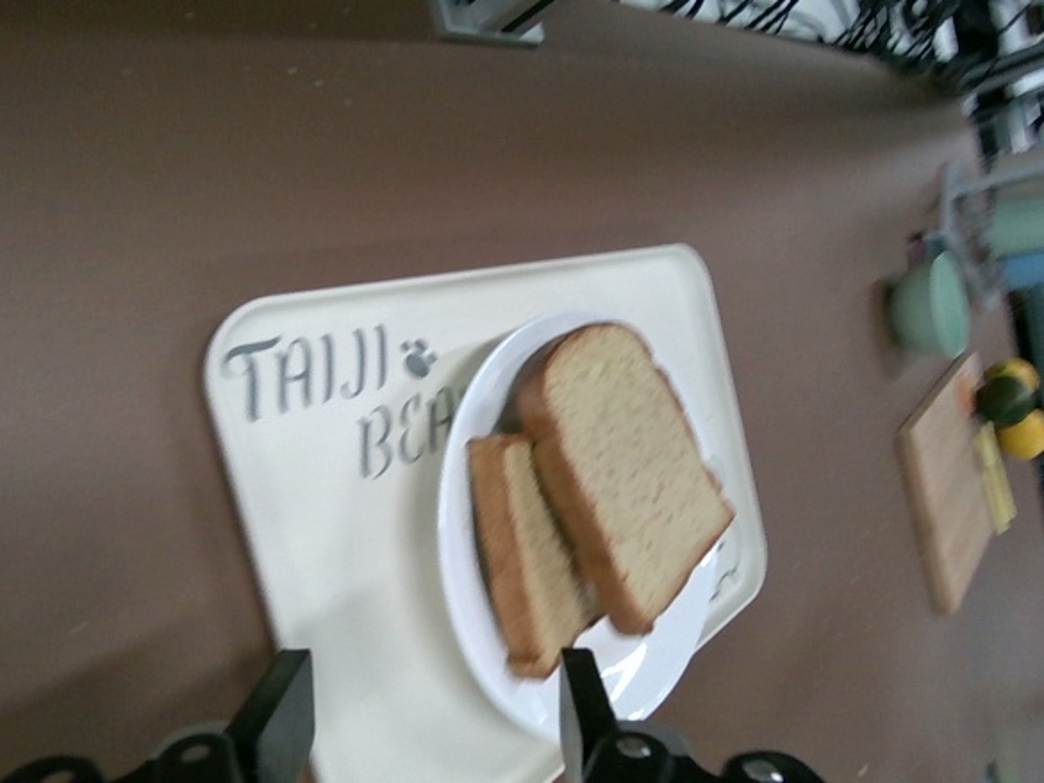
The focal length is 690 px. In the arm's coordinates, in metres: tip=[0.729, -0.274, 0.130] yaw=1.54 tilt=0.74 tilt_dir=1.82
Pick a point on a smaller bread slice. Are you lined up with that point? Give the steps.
Smaller bread slice: at (541, 603)
Spot straight below the gripper: (227, 612)
Gap right in the picture ≈ 0.134 m
Gap up in the picture ≈ -0.010 m
Picture right, in the arm's axes = (cos(yaw), sin(yaw)) = (cos(1.54), sin(1.54)) = (0.031, 1.000)
Picture up, in the arm's axes = (-sin(yaw), cos(yaw)) = (-1.000, 0.031)
Move = gap right × picture right + gap up × picture up = 0.134 × (0.031, 1.000) + (-0.010) × (-1.000, 0.031) = (0.014, 0.134) m
Goal = tip + move = (0.729, -0.274) + (0.014, 0.134) = (0.743, -0.140) m
Distance to move = √(0.014² + 0.134²) = 0.135 m
Lined up (within 0.02 m)? 0.135 ≥ 0.02, so no
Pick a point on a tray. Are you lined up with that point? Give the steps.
Tray: at (336, 386)
Spot straight below the gripper: (227, 612)
Gap right in the picture ≈ 0.048 m
Gap up in the picture ≈ 0.092 m
Picture right, in the arm's axes = (cos(yaw), sin(yaw)) = (cos(1.54), sin(1.54)) = (0.031, 1.000)
Picture up, in the arm's axes = (-sin(yaw), cos(yaw)) = (-1.000, 0.031)
Move = gap right × picture right + gap up × picture up = 0.048 × (0.031, 1.000) + 0.092 × (-1.000, 0.031) = (-0.091, 0.051) m
Goal = tip + move = (0.729, -0.274) + (-0.091, 0.051) = (0.638, -0.223) m
Distance to move = √((-0.091)² + 0.051²) = 0.104 m
Lined up (within 0.02 m)? 0.104 ≥ 0.02, so no
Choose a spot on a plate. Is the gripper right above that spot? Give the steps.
Plate: at (641, 666)
Spot straight below the gripper: (227, 612)
Gap right in the picture ≈ 0.240 m
Gap up in the picture ≈ -0.062 m
Picture right, in the arm's axes = (cos(yaw), sin(yaw)) = (cos(1.54), sin(1.54)) = (0.031, 1.000)
Picture up, in the arm's axes = (-sin(yaw), cos(yaw)) = (-1.000, 0.031)
Move = gap right × picture right + gap up × picture up = 0.240 × (0.031, 1.000) + (-0.062) × (-1.000, 0.031) = (0.069, 0.238) m
Goal = tip + move = (0.729, -0.274) + (0.069, 0.238) = (0.798, -0.036) m
Distance to move = √(0.069² + 0.238²) = 0.248 m
Lined up (within 0.02 m)? 0.248 ≥ 0.02, so no
